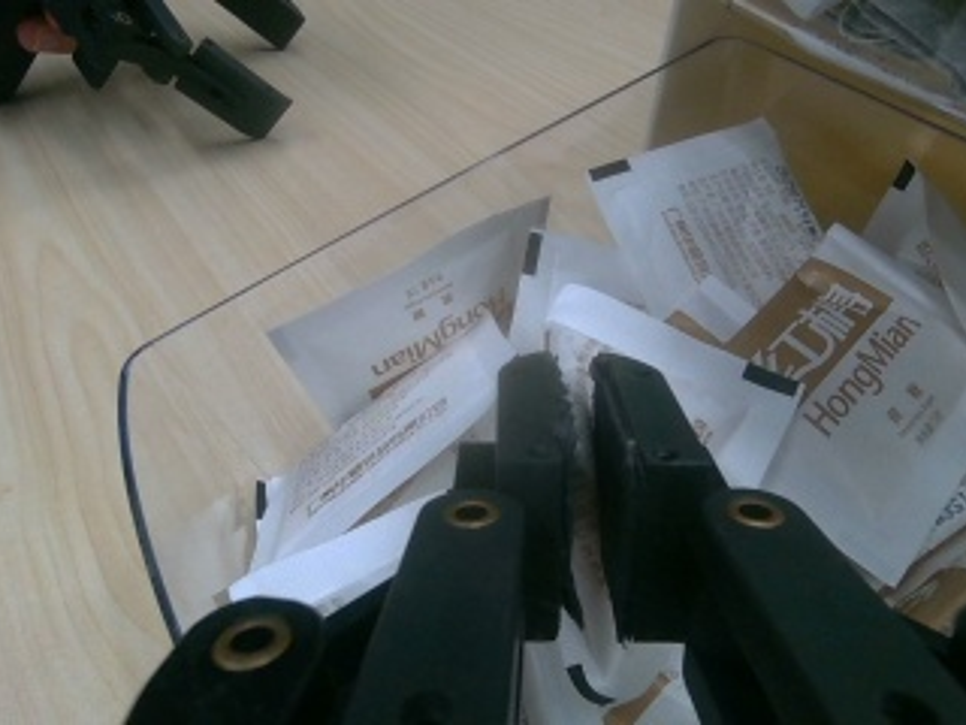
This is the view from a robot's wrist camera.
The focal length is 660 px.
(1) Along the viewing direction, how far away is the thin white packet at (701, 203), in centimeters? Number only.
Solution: 15.3
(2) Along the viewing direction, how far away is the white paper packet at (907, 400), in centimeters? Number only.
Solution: 12.5
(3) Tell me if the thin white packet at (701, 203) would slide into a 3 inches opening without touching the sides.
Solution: yes
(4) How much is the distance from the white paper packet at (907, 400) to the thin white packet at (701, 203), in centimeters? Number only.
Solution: 6.1
